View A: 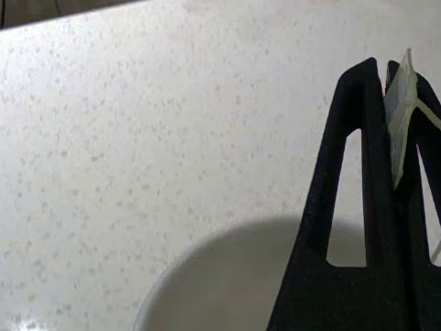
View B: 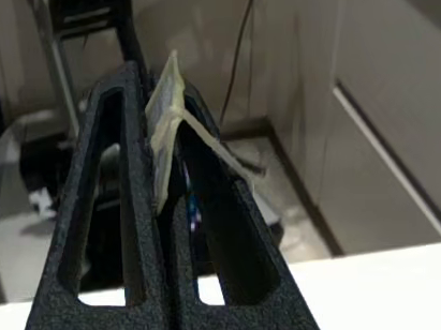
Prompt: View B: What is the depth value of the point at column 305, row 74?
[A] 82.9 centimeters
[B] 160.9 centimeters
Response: B

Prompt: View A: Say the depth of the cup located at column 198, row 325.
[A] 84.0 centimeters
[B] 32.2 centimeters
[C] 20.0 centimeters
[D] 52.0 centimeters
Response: C

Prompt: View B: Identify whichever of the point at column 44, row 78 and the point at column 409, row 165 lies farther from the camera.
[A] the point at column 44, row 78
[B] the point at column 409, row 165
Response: A

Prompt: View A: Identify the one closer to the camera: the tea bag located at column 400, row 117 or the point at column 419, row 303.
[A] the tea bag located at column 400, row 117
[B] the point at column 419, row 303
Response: B

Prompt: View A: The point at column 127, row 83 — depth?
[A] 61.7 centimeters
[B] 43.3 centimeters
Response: B

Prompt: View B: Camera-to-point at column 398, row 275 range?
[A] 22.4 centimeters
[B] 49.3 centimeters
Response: B

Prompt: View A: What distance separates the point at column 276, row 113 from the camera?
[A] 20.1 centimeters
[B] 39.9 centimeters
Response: B

